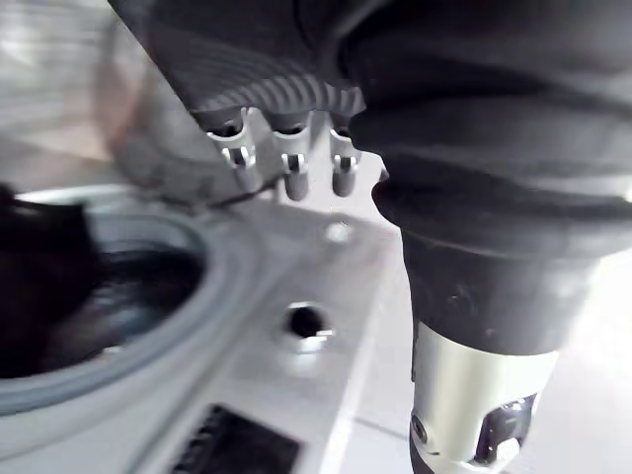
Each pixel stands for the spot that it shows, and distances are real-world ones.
distance from the spot at (175, 377) to the spot at (509, 226) is roughly 27.3 cm
The distance between the lens and the spot at (156, 207) is 48.1 cm.
Given the spot at (509, 226) and the spot at (297, 392), the farther one from the lens is the spot at (297, 392).
The camera sees the spot at (218, 389) at a depth of 23.5 cm.
The spot at (269, 65) appears at a camera distance of 7.9 cm.
The distance from the camera to the spot at (175, 377) is 24.6 cm.
